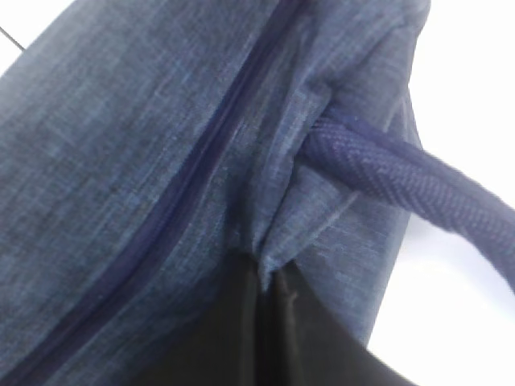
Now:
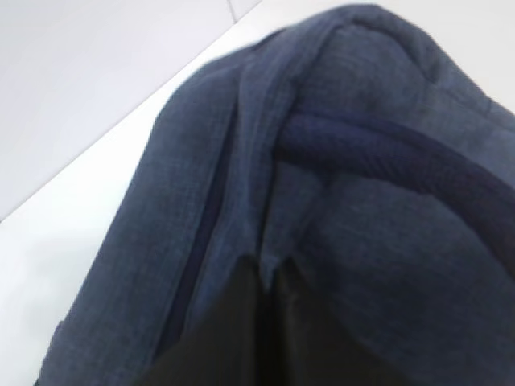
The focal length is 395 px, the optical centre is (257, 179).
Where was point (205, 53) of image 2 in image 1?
out of view
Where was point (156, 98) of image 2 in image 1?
out of view
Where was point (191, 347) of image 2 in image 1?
on the gripper
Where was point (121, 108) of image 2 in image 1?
out of view
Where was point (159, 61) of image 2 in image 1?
out of view
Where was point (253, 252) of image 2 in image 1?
moved
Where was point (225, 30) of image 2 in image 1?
out of view
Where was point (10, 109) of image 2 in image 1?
out of view
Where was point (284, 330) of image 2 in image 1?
on the gripper
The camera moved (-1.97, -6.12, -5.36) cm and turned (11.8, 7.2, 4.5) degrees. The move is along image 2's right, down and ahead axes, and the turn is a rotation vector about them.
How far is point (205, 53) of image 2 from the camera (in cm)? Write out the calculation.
Same point in image 1: out of view, so can't triangulate
Estimated depth ≈ 45.8 cm
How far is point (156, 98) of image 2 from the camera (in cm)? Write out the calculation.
Same point in image 1: out of view, so can't triangulate
Estimated depth ≈ 43.3 cm
